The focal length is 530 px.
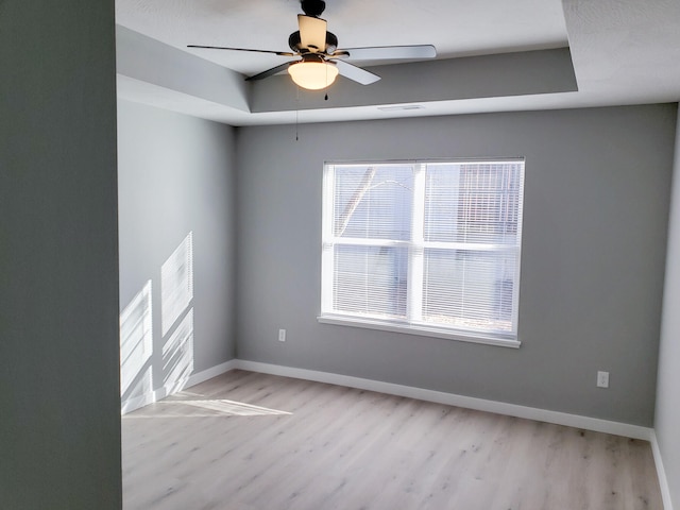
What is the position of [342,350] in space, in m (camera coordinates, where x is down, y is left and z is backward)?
(0.89, -0.02, -4.97)

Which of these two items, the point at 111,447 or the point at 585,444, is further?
the point at 585,444

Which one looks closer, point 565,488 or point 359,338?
point 565,488

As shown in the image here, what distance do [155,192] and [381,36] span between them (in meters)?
2.25

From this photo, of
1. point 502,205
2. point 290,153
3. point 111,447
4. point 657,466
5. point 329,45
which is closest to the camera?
point 111,447

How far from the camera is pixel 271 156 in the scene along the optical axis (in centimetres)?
518

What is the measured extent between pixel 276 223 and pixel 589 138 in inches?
111

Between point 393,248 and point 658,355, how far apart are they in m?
2.17

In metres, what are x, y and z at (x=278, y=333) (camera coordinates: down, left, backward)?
(0.77, 0.61, -5.28)

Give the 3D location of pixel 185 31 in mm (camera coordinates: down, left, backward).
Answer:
(-1354, 936, -3225)

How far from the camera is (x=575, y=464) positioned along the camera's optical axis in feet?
11.3

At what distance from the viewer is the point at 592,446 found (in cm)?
372

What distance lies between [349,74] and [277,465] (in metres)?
2.45

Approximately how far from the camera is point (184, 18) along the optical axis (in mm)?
3002

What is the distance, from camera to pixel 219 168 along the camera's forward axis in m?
5.13

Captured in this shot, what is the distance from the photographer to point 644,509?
2.96m

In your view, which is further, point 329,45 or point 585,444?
point 585,444

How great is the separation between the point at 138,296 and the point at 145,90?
159cm

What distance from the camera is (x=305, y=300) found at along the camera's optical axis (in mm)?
5133

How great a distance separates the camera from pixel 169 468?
11.0 feet

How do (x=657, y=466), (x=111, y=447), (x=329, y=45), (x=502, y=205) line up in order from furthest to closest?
(x=502, y=205), (x=657, y=466), (x=329, y=45), (x=111, y=447)

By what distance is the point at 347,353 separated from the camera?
16.2 feet

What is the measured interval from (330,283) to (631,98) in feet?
9.41
